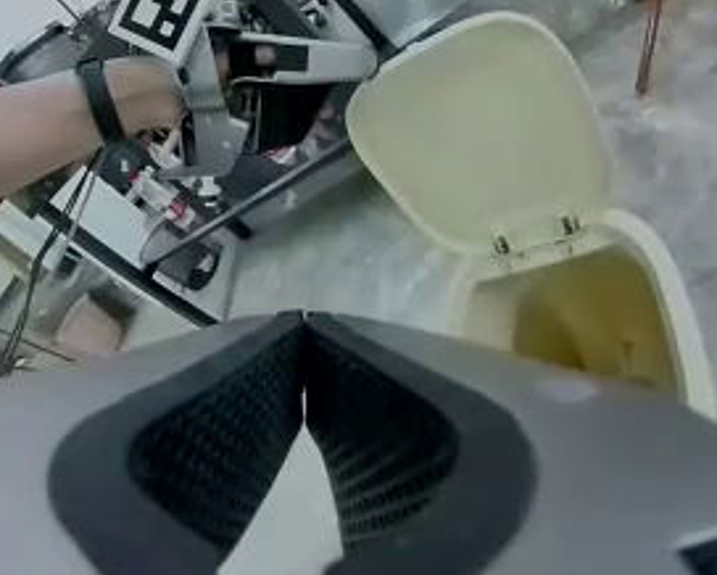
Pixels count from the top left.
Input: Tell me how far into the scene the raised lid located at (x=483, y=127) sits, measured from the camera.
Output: 29.5 cm
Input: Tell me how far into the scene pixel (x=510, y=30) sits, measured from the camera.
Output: 22.1 cm
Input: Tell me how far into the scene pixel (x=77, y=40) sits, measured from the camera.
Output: 158.9 cm
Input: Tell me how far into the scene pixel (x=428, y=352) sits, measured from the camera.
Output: 9.9 cm
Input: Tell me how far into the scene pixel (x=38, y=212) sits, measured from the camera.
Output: 91.4 cm
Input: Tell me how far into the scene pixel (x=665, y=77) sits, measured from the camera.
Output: 76.4 cm
